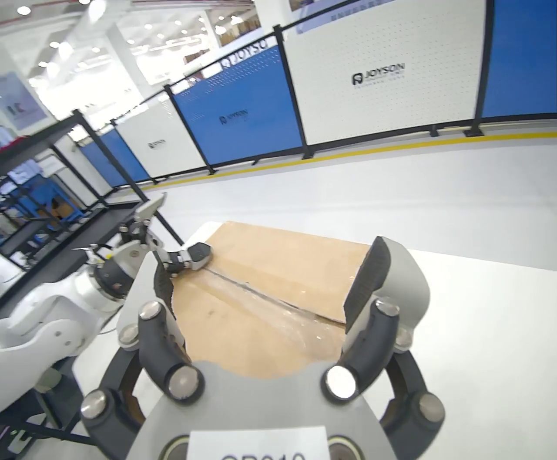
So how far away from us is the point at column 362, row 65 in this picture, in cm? 165.0 centimeters.
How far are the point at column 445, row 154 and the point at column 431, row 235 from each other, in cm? 91.5 centimeters.
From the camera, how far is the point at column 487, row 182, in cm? 126.0 centimeters.
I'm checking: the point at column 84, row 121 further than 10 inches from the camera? Yep.
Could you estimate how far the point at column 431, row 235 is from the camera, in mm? 1135 millimeters.
